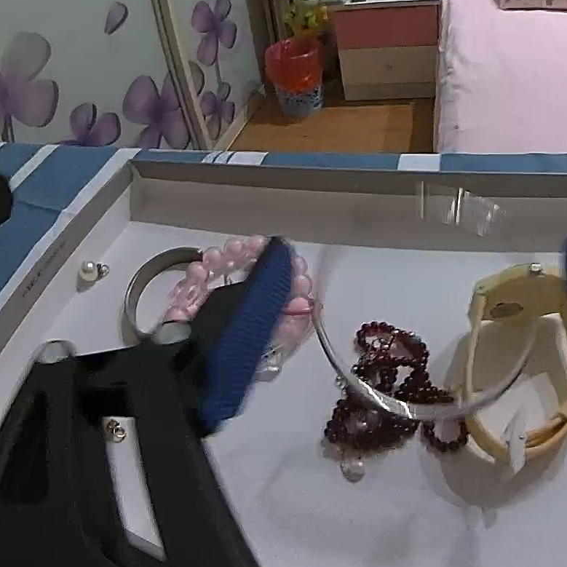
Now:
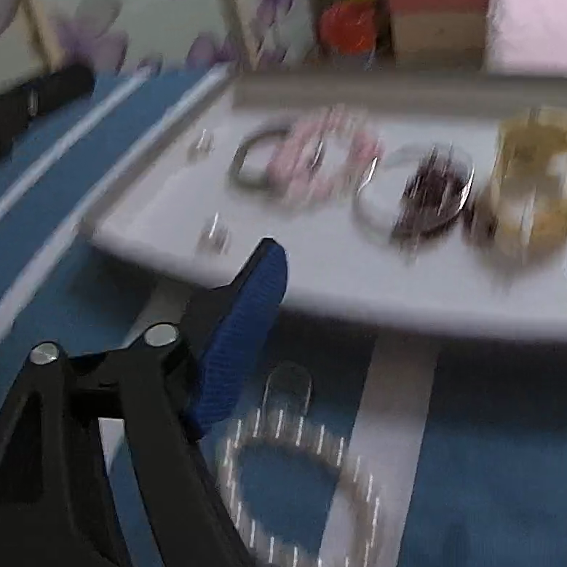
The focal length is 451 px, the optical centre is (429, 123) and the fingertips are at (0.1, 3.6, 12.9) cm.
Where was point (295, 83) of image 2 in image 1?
[206, 181]
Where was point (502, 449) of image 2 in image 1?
out of view
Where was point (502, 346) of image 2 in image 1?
out of view
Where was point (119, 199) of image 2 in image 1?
[0, 347]
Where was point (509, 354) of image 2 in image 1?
out of view
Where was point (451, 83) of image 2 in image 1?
[406, 179]
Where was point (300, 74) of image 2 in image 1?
[214, 167]
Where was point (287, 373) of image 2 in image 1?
out of view
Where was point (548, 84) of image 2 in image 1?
[530, 185]
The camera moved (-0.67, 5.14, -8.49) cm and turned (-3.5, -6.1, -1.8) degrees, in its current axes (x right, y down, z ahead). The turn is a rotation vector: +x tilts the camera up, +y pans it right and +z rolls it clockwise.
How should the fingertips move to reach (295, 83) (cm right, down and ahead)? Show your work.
Match in image 1: (206, 181)
Lens distortion: too large to triangulate
Estimated depth ≈ 36.1 cm
Right of the camera ≈ -11.2 cm
Down from the camera ≈ -3.4 cm
From the fingertips = (right, down, depth) − fingertips = (-11.2, -3.4, 36.1) − (0.1, 3.6, 12.9) = (-11.3, -7.0, 23.2) cm
Would the fingertips close on that exact spot? no
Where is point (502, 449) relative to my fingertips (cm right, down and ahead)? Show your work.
Match in image 1: out of view, so can't triangulate
Estimated depth ≈ 13.9 cm
Right of the camera ≈ 2.8 cm
Down from the camera ≈ 12.6 cm
From the fingertips = (right, down, depth) − fingertips = (2.8, 12.6, 13.9) − (0.1, 3.6, 12.9) = (2.7, 9.0, 1.0) cm
Would the fingertips close on that exact spot? no
